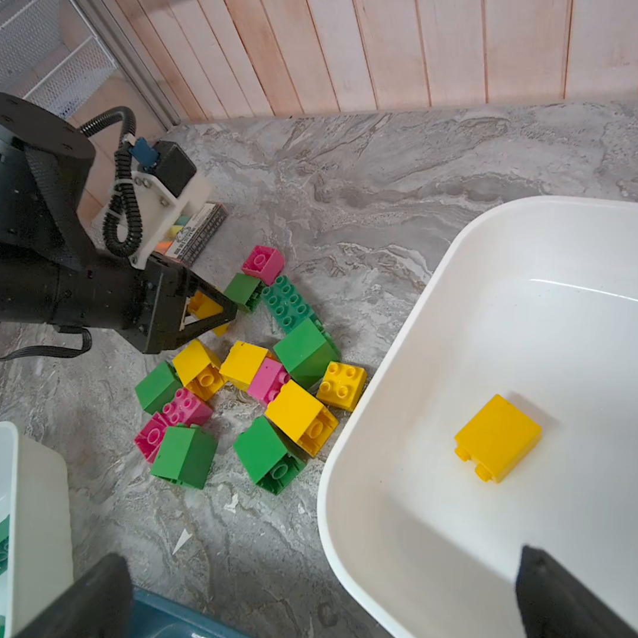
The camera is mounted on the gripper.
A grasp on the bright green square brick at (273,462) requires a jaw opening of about four centimetres.
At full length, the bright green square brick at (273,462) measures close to five centimetres.
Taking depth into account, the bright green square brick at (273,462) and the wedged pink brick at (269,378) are seven centimetres apart.
